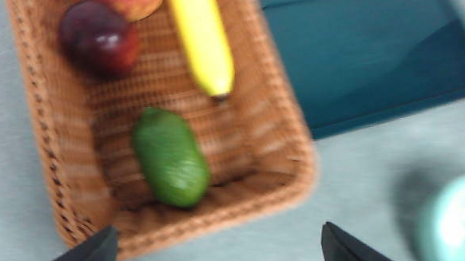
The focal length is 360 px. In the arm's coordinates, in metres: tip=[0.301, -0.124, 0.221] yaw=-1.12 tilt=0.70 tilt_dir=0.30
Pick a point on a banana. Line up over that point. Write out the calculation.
Banana: pixel (198, 28)
Where the gripper would land: (193, 257)
Offset right in the picture ≈ -0.003 m
Offset up in the picture ≈ 0.184 m
Picture right, in the arm's axes = (cos(yaw), sin(yaw)) = (cos(-1.12), sin(-1.12)) = (0.436, -0.900)
Picture up, in the arm's axes = (-sin(yaw), cos(yaw)) = (0.900, 0.436)
Move = offset right · picture right + offset up · picture up = -0.003 · (0.436, -0.900) + 0.184 · (0.900, 0.436) = (0.164, 0.083) m
Target = tip + move = (0.301, -0.124) + (0.164, 0.083) = (0.465, -0.041) m
Distance to move = √(0.164² + 0.083²) = 0.184 m
Already lined up (within 0.02 m)? 0.184 ≥ 0.02, so no
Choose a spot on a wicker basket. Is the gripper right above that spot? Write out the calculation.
Wicker basket: pixel (47, 154)
Where the gripper would land: (193, 257)
Offset right in the picture ≈ -0.107 m
Offset up in the picture ≈ 0.066 m
Picture right, in the arm's axes = (cos(yaw), sin(yaw)) = (cos(-1.12), sin(-1.12)) = (0.436, -0.900)
Picture up, in the arm's axes = (-sin(yaw), cos(yaw)) = (0.900, 0.436)
Move = offset right · picture right + offset up · picture up = -0.107 · (0.436, -0.900) + 0.066 · (0.900, 0.436) = (0.013, 0.125) m
Target = tip + move = (0.301, -0.124) + (0.013, 0.125) = (0.314, 0.001) m
Distance to move = √(0.013² + 0.125²) = 0.126 m
Lined up (within 0.02 m)? 0.126 ≥ 0.02, so no
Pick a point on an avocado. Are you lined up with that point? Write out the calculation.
Avocado: pixel (170, 157)
Where the gripper would land: (193, 257)
Offset right in the picture ≈ -0.022 m
Offset up in the picture ≈ 0.067 m
Picture right, in the arm's axes = (cos(yaw), sin(yaw)) = (cos(-1.12), sin(-1.12)) = (0.436, -0.900)
Picture up, in the arm's axes = (-sin(yaw), cos(yaw)) = (0.900, 0.436)
Move = offset right · picture right + offset up · picture up = -0.022 · (0.436, -0.900) + 0.067 · (0.900, 0.436) = (0.051, 0.049) m
Target = tip + move = (0.301, -0.124) + (0.051, 0.049) = (0.352, -0.075) m
Distance to move = √(0.051² + 0.049²) = 0.071 m
Lined up (within 0.02 m)? 0.071 ≥ 0.02, so no
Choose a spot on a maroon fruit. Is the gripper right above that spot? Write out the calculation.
Maroon fruit: pixel (99, 37)
Where the gripper would land: (193, 257)
Offset right in the picture ≈ -0.079 m
Offset up in the picture ≈ 0.156 m
Picture right, in the arm's axes = (cos(yaw), sin(yaw)) = (cos(-1.12), sin(-1.12)) = (0.436, -0.900)
Picture up, in the arm's axes = (-sin(yaw), cos(yaw)) = (0.900, 0.436)
Move = offset right · picture right + offset up · picture up = -0.079 · (0.436, -0.900) + 0.156 · (0.900, 0.436) = (0.106, 0.139) m
Target = tip + move = (0.301, -0.124) + (0.106, 0.139) = (0.407, 0.015) m
Distance to move = √(0.106² + 0.139²) = 0.175 m
Lined up (within 0.02 m)? 0.175 ≥ 0.02, so no
